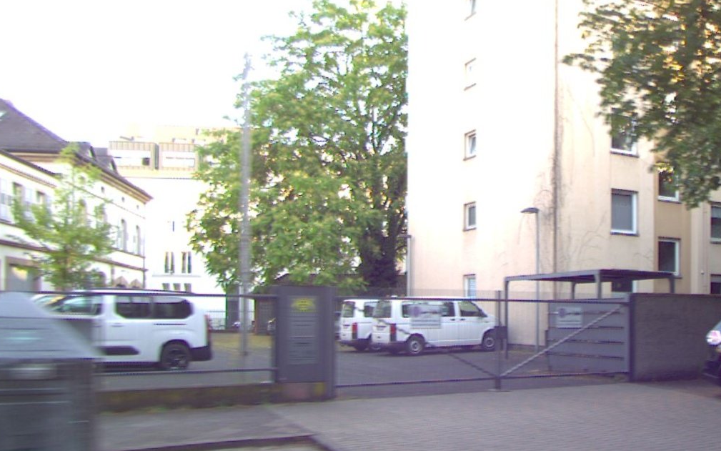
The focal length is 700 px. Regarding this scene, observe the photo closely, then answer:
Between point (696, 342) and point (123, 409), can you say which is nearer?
point (123, 409)

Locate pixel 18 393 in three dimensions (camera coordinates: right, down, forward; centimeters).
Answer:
(-211, 102, 463)

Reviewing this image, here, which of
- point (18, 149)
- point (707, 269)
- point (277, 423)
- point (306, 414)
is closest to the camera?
point (277, 423)

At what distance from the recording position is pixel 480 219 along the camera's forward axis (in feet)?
89.6

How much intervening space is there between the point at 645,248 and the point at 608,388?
14.7 meters

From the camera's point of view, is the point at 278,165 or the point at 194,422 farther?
the point at 278,165

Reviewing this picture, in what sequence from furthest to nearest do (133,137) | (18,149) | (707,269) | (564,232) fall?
1. (133,137)
2. (18,149)
3. (707,269)
4. (564,232)

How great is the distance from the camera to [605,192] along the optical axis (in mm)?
24473

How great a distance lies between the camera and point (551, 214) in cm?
2340

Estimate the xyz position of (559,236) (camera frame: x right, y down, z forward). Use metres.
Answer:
(6.81, 0.35, 23.49)

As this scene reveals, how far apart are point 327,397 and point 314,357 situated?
64cm

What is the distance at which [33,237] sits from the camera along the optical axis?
37.7 meters

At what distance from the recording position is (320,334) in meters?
11.1

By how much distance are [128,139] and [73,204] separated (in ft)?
111

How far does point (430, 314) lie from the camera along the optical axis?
11.9 meters

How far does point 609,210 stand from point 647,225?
66.8 inches

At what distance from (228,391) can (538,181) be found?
53.2ft

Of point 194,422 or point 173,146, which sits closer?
point 194,422

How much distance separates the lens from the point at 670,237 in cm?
2676

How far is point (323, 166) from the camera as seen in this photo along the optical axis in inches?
1435

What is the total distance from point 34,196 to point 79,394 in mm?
36855

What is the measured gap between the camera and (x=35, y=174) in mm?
38008

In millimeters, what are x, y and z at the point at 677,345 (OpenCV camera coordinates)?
(6794, 2440, 14205)
